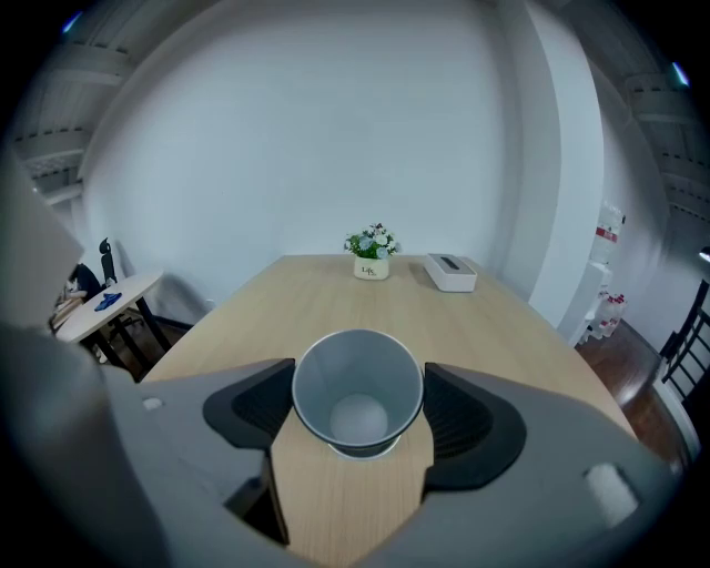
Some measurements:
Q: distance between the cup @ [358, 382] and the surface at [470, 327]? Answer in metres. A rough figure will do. 0.39
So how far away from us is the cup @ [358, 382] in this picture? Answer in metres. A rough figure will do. 0.11
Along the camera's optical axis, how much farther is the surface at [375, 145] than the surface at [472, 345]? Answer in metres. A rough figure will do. 0.30
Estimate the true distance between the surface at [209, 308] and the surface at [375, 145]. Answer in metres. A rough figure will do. 1.64
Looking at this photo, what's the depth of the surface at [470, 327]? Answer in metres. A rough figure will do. 0.36
